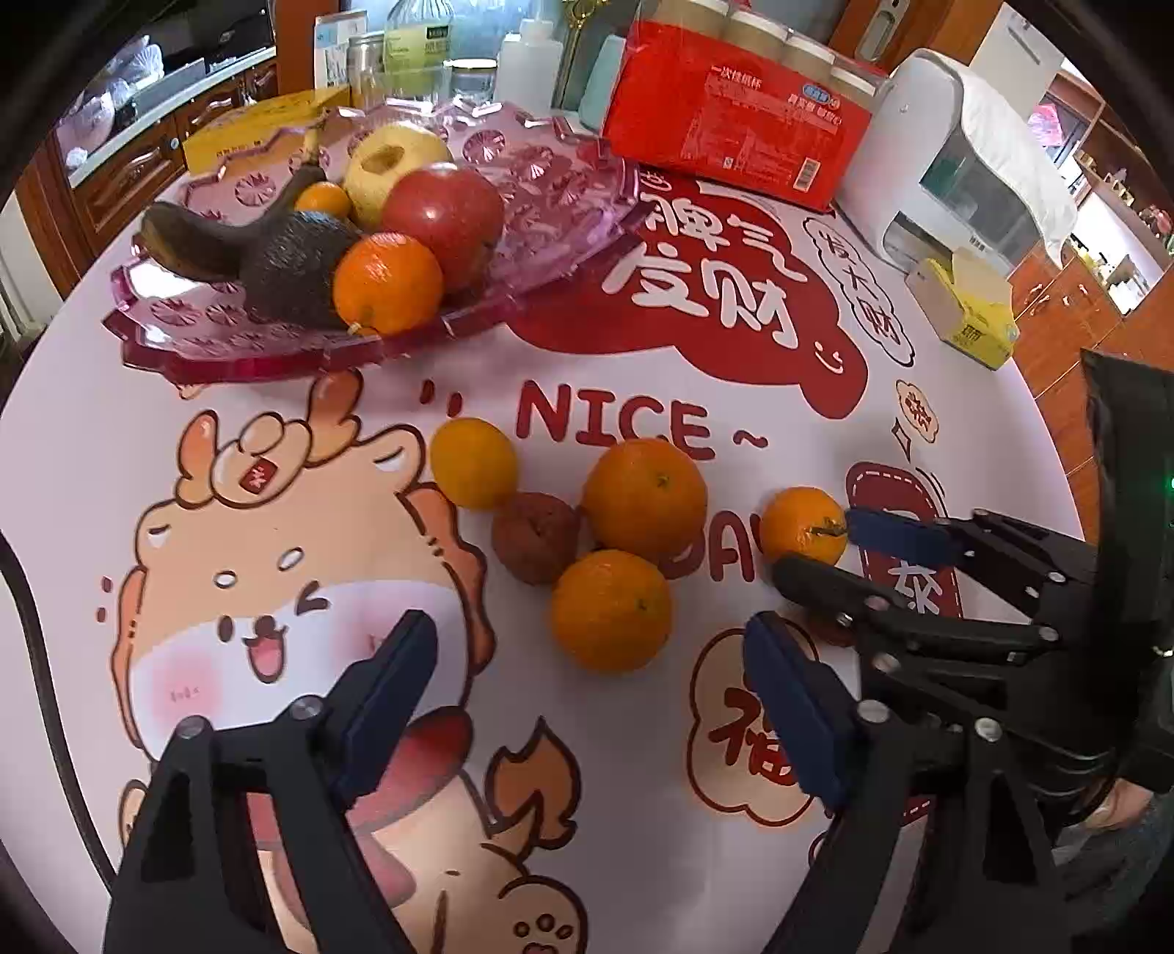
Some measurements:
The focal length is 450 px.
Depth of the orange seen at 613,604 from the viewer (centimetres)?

It's about 13.2 cm away.

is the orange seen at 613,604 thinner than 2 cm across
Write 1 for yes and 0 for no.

0

